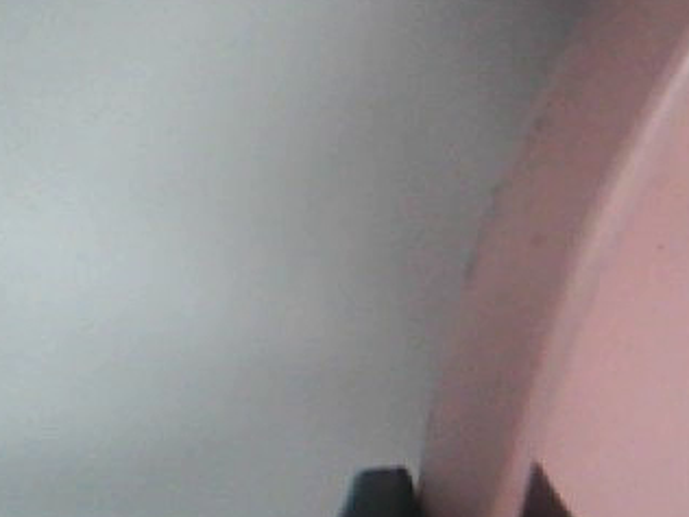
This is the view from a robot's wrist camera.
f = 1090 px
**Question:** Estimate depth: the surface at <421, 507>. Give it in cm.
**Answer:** 10.5 cm

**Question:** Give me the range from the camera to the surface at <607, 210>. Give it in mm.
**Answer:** 84 mm

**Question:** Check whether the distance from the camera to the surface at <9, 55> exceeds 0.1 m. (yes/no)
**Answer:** yes

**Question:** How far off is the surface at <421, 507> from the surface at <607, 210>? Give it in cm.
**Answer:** 3.7 cm

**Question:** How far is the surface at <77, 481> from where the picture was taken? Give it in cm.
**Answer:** 19.7 cm

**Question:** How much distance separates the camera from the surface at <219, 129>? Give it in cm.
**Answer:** 19.7 cm

